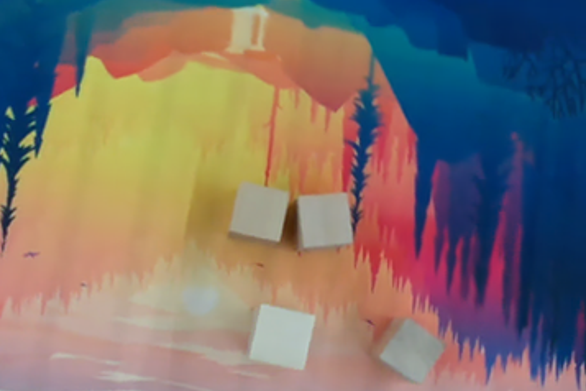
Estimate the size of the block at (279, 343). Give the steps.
Actual size ≈ 3.0 cm
Edge pixels: (275, 365), (287, 309)
Apparent size = √((287 - 275)² + (365 - 309)²) = 57 px
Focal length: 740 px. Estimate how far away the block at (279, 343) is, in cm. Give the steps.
Depth = focal length · actual size / apparent size = 740 · 3.0 / 57 = 38.9 cm
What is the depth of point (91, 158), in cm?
44.9
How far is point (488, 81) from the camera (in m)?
0.478
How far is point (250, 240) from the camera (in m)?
0.456
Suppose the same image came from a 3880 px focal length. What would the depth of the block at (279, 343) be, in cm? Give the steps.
Depth = focal length · actual size / apparent size = 3880 · 3.0 / 57 = 204.2 cm
